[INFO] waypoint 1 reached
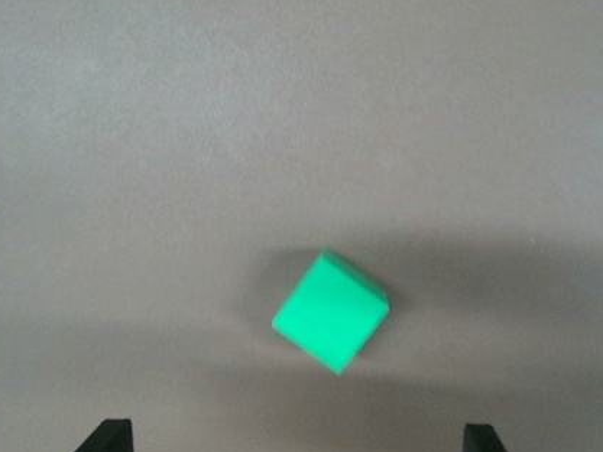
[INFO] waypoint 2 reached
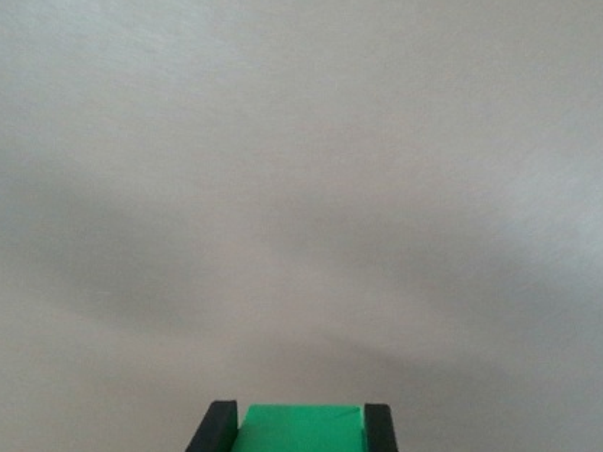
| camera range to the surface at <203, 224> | 265 millimetres |
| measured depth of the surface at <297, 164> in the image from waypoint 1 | 257 millimetres |
